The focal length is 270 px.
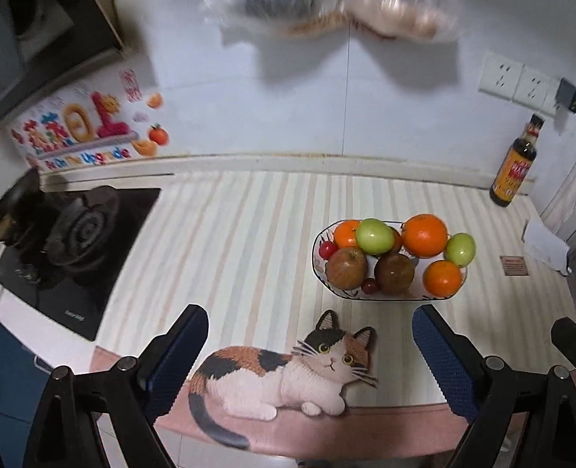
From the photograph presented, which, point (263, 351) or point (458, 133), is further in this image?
point (458, 133)

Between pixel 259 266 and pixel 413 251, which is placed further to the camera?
pixel 259 266

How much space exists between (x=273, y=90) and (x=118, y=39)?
1.064 ft

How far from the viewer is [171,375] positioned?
0.079 metres

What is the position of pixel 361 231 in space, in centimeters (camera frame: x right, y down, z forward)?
(10.7, -0.4, 38.2)

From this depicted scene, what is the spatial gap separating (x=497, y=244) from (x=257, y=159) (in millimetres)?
569

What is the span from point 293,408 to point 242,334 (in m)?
0.137

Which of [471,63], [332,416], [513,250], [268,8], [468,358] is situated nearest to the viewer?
[468,358]

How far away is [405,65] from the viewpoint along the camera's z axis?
14.87 inches

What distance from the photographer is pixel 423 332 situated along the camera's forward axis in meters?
0.101

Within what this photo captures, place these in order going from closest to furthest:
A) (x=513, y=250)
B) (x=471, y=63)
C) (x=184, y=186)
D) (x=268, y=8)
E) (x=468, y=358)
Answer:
1. (x=468, y=358)
2. (x=268, y=8)
3. (x=471, y=63)
4. (x=513, y=250)
5. (x=184, y=186)

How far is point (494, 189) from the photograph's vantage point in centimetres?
50.1

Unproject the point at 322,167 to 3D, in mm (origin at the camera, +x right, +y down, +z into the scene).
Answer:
(75, -149, 590)

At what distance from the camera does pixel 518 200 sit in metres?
0.509

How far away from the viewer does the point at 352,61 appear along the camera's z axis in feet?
1.293

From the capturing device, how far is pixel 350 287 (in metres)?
0.387

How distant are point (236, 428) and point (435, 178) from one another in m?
0.635

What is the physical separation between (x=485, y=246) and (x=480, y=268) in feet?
0.198

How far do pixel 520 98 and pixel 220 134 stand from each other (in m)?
0.667

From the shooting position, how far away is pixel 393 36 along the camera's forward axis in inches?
12.38

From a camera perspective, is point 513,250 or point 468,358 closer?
point 468,358

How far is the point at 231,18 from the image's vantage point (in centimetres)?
27.3

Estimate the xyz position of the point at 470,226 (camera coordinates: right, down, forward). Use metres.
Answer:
(0.385, -0.015, 0.478)
